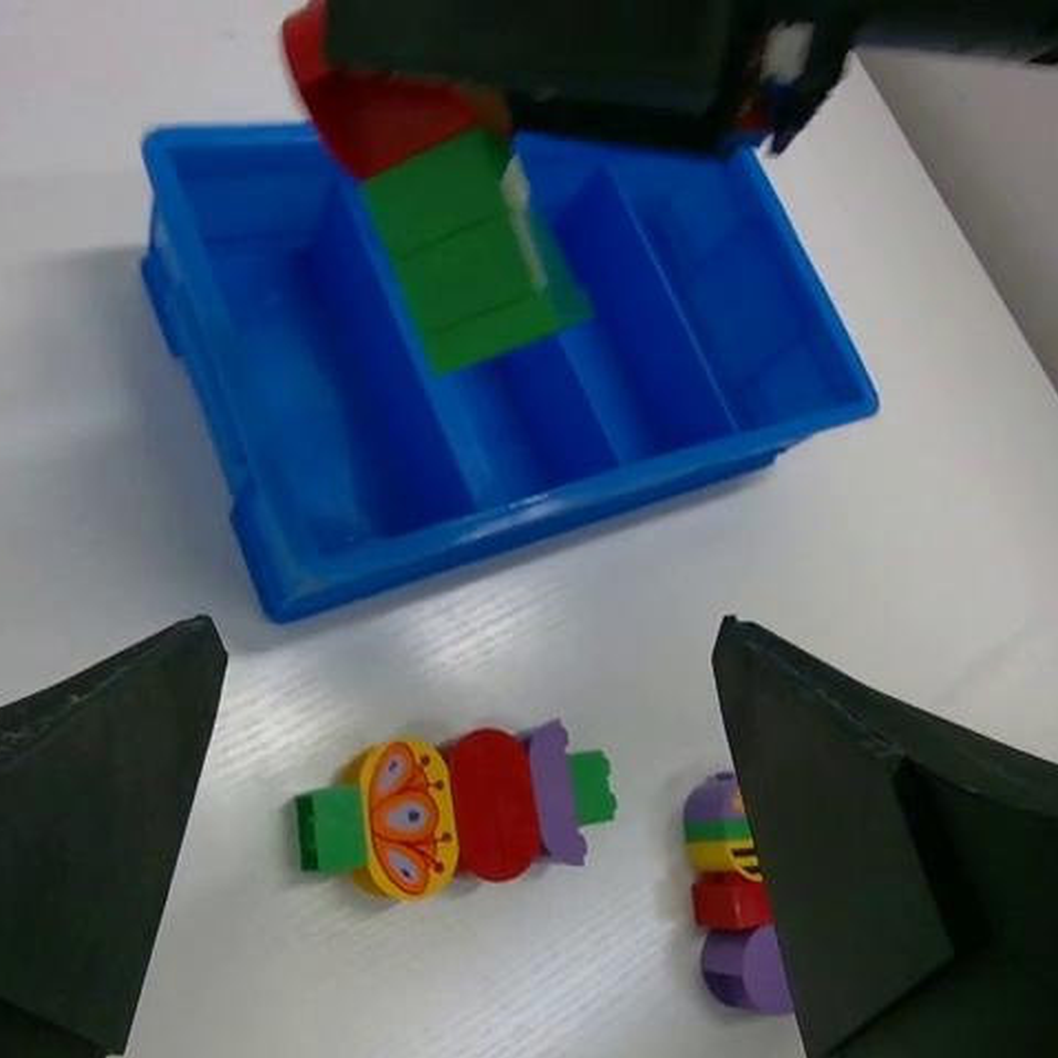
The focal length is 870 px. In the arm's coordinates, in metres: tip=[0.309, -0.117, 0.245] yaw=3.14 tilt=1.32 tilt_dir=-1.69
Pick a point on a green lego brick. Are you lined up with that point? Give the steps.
Green lego brick: at (330, 811)
Going straight down, the gripper lands at: (248, 801)
Offset right in the picture ≈ 0.027 m
Offset up in the picture ≈ -0.006 m
Picture right, in the arm's axes = (cos(yaw), sin(yaw)) = (cos(3.14), sin(3.14)) = (-1.000, 0.002)
Picture up, in the arm's axes = (-sin(yaw), cos(yaw)) = (-0.002, -1.000)
Move = offset right × picture right + offset up × picture up = 0.027 × (-1.000, 0.002) + (-0.006) × (-0.002, -1.000) = (-0.027, 0.006) m
New position = tip + move = (0.309, -0.117) + (-0.027, 0.006) = (0.282, -0.111) m
Length of the move = √((-0.027)² + 0.006²) = 0.028 m
Lined up (within 0.02 m)? 0.028 ≥ 0.02, so no
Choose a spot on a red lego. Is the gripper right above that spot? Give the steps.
Red lego: at (374, 120)
Going straight down, the gripper lands at: (248, 801)
Offset right in the picture ≈ -0.022 m (measured parallel to the ground, though from here the point appears right of the landing spot)
Offset up in the picture ≈ 0.116 m
Picture right, in the arm's axes = (cos(yaw), sin(yaw)) = (cos(3.14), sin(3.14)) = (-1.000, 0.002)
Picture up, in the arm's axes = (-sin(yaw), cos(yaw)) = (-0.002, -1.000)
Move = offset right × picture right + offset up × picture up = -0.022 × (-1.000, 0.002) + 0.116 × (-0.002, -1.000) = (0.022, -0.116) m
New position = tip + move = (0.309, -0.117) + (0.022, -0.116) = (0.331, -0.233) m
Length of the move = √(0.022² + (-0.116)²) = 0.118 m
Lined up (within 0.02 m)? 0.118 ≥ 0.02, so no
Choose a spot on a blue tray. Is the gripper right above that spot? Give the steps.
Blue tray: at (378, 473)
Going straight down, the gripper lands at: (248, 801)
Offset right in the picture ≈ 0.045 m
Offset up in the picture ≈ 0.155 m
Picture right, in the arm's axes = (cos(yaw), sin(yaw)) = (cos(3.14), sin(3.14)) = (-1.000, 0.002)
Picture up, in the arm's axes = (-sin(yaw), cos(yaw)) = (-0.002, -1.000)
Move = offset right × picture right + offset up × picture up = 0.045 × (-1.000, 0.002) + 0.155 × (-0.002, -1.000) = (-0.045, -0.155) m
New position = tip + move = (0.309, -0.117) + (-0.045, -0.155) = (0.264, -0.272) m
Length of the move = √((-0.045)² + (-0.155)²) = 0.161 m
Lined up (within 0.02 m)? 0.161 ≥ 0.02, so no
